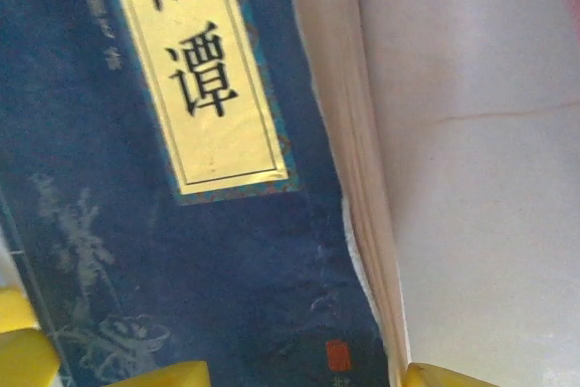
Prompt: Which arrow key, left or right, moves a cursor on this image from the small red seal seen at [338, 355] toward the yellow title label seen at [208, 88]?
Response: Left

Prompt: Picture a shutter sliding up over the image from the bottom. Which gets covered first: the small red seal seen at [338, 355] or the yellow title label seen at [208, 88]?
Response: The small red seal

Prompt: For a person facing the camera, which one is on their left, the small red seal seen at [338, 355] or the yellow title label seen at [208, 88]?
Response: The small red seal

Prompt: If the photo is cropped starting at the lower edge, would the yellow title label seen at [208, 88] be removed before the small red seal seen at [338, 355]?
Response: No

